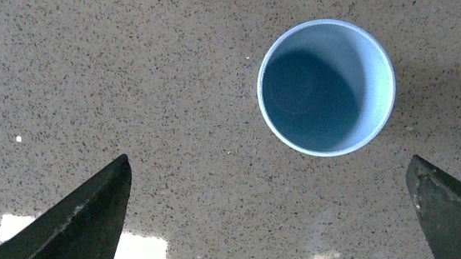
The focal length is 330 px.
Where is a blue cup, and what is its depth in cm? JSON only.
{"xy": [328, 79], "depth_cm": 28.8}
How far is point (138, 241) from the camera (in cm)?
29.8
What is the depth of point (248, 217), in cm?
29.6
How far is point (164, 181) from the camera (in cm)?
29.8
